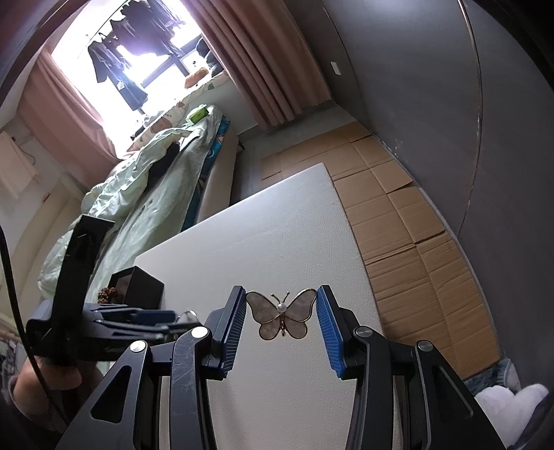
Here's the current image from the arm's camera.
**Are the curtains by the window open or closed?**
The curtains are open, letting daylight in.

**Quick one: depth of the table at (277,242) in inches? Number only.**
9.1

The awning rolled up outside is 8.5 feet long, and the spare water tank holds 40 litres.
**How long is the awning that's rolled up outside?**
The awning is 8.5 feet long.

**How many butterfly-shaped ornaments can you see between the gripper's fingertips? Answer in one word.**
One

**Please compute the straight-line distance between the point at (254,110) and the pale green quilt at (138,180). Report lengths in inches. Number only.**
41.1

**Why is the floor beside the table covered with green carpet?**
It isn't green carpet; the floor beside the table is covered with brown cardboard.

